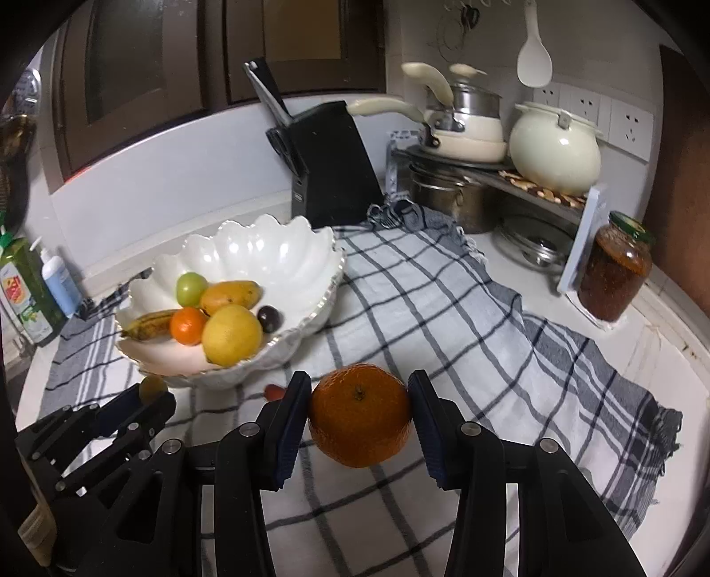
What distance is the point at column 168, row 279 from the camera at?
12.7 inches
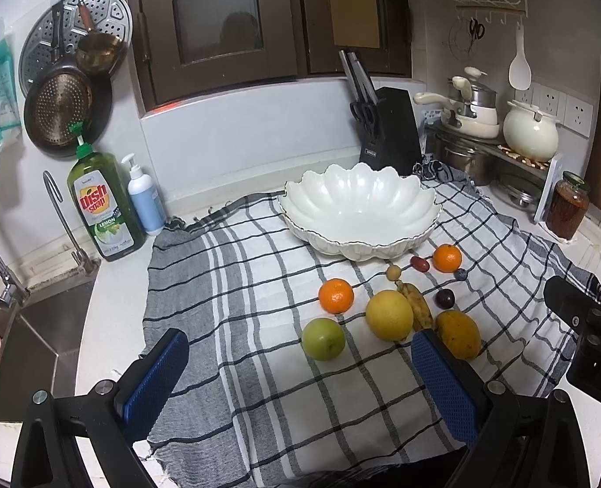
What distance is the point at column 153, row 282 from the camera at?
16.0 inches
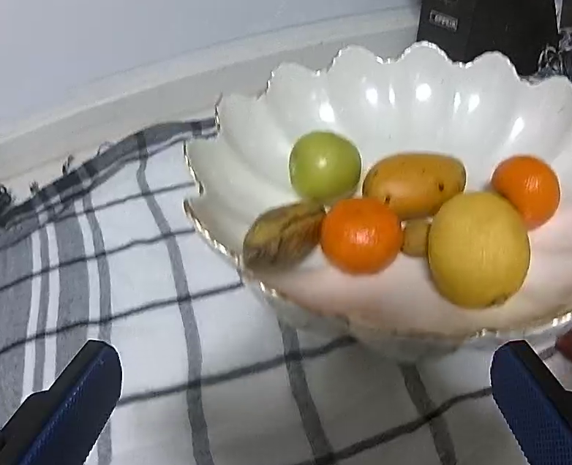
What distance is the point at column 480, row 363 from the camera at?
8.3 inches
